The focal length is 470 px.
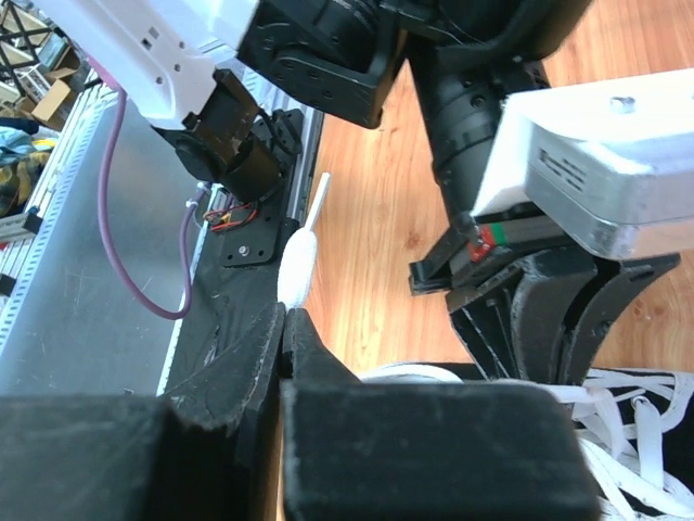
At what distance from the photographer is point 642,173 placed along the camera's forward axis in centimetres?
9.8

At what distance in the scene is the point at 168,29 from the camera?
1.112 ft

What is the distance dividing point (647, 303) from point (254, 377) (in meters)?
0.307

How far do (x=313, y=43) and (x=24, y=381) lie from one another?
59.5cm

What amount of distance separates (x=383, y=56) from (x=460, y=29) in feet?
0.127

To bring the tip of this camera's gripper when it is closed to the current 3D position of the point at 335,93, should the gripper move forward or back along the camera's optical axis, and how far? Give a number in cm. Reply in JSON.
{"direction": "forward", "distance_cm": 7.4}

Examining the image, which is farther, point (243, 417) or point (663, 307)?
point (663, 307)

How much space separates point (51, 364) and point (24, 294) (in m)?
0.171

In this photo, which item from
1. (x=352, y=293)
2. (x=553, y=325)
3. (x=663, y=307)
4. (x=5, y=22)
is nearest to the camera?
(x=553, y=325)

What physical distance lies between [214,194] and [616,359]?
43.4cm

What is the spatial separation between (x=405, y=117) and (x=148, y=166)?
1.285 feet

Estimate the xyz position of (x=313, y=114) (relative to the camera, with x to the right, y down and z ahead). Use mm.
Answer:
(-39, -170, 539)

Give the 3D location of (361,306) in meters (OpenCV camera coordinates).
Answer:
(0.012, 0.039, 0.402)

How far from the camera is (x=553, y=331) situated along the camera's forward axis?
18.4 cm

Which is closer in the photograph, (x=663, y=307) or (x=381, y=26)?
(x=381, y=26)

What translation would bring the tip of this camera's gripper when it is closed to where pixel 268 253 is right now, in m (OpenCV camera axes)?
(-0.060, -0.024, 0.316)

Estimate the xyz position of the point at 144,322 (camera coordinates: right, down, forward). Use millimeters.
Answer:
(-231, 71, 511)

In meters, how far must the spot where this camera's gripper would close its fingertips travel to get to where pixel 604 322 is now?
0.126

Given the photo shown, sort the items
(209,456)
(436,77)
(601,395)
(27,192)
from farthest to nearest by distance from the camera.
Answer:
(27,192) > (601,395) > (436,77) > (209,456)

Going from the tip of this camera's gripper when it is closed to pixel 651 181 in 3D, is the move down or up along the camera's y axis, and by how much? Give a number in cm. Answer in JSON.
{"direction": "up", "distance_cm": 3.3}

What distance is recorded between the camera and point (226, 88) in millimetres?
393

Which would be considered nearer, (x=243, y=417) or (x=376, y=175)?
(x=243, y=417)

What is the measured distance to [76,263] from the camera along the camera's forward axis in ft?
2.061

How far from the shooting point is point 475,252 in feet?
0.555

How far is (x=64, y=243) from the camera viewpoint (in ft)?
2.186

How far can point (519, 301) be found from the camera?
16.7cm

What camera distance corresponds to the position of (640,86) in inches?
4.56
